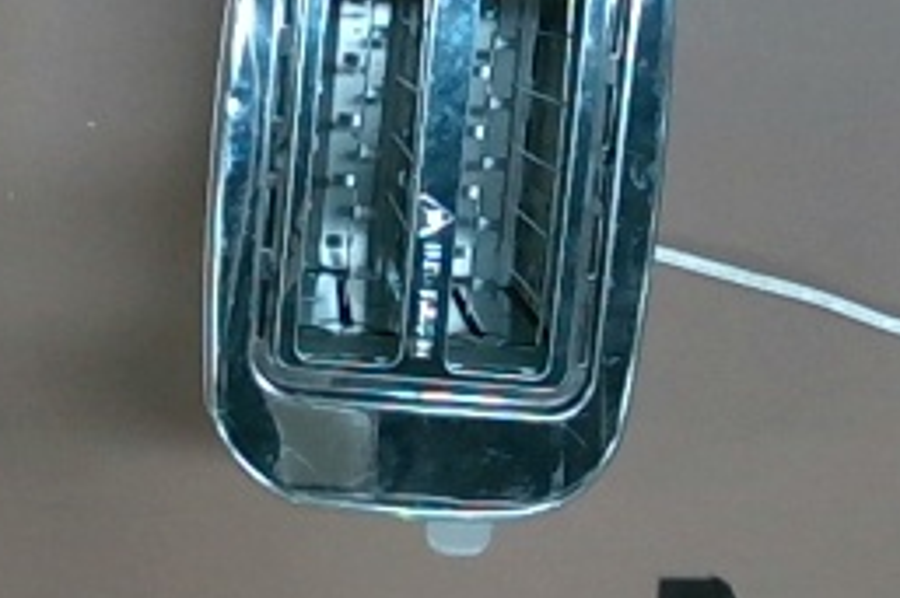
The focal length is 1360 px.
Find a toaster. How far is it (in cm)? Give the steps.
Position in the image: (446, 162)
Endpoints: (216, 141), (662, 178)
Apparent span = sqrt((662 - 216)^2 + (178 - 141)^2) = 448 px
Real span ≈ 15.4 cm
Depth = focal length * real span / apparent span = 1360 * 15.4 / 448 = 46.8 cm
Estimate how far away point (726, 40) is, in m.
0.640
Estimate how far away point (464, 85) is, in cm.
45.8
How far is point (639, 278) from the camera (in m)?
0.473
